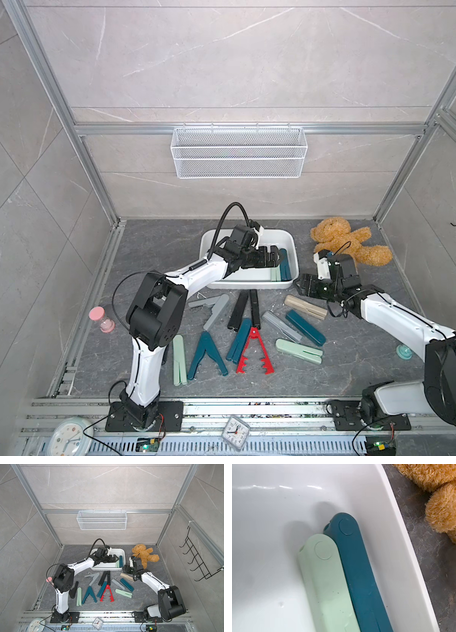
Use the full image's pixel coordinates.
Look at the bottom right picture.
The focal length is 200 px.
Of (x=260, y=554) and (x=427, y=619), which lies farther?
(x=260, y=554)

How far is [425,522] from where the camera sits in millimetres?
313

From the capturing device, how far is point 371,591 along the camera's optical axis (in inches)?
7.86

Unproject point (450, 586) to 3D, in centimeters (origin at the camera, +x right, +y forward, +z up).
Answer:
(17.1, 29.6, -5.8)

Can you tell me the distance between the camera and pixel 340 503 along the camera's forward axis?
23.9cm

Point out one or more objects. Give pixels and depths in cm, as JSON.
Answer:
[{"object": "pruning pliers", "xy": [332, 609], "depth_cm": 17.8}, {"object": "storage box", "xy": [409, 580], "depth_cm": 17.5}]

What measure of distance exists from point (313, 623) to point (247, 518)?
0.101 m

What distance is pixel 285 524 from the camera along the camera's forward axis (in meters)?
0.212

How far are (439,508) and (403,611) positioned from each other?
133 millimetres

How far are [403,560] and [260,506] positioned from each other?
0.442 feet

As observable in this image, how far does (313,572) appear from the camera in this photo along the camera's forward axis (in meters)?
0.181

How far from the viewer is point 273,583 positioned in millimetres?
191

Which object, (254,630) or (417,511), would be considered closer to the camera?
(254,630)

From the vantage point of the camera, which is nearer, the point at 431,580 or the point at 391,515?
the point at 391,515

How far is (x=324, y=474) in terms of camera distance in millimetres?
236

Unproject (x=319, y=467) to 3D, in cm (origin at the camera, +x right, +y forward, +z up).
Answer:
(-2.1, 23.3, 7.6)

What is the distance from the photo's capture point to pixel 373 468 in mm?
188

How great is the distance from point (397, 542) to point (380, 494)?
43 millimetres
